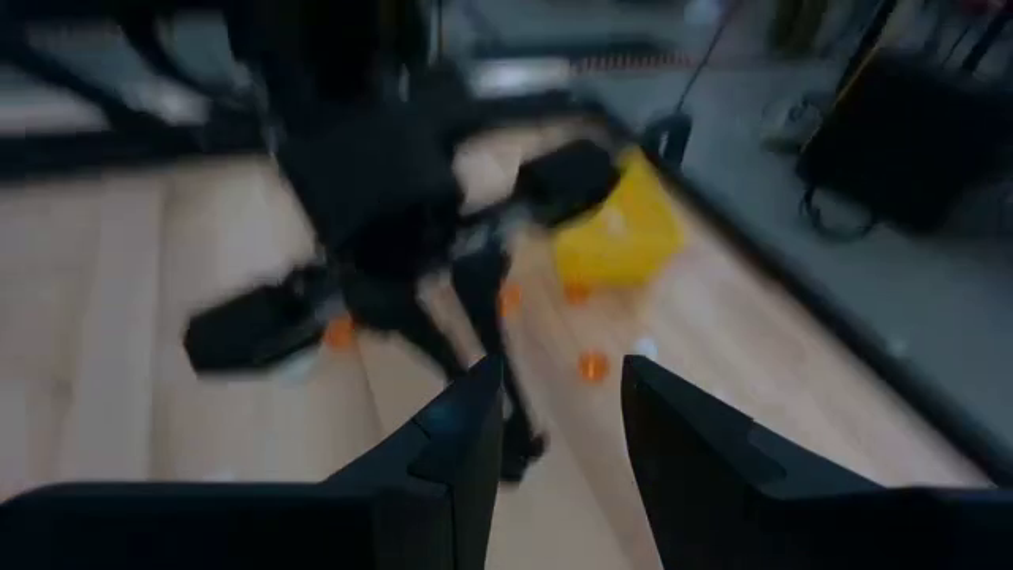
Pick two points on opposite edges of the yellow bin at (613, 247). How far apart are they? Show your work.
Real size ≈ 12.1 cm
Edges: (583, 283), (662, 187)
Apparent size = √((662 − 583)² + (283 − 187)²) = 124 px
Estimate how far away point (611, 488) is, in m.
0.333
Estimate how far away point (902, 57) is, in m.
1.871
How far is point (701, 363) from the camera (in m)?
0.418
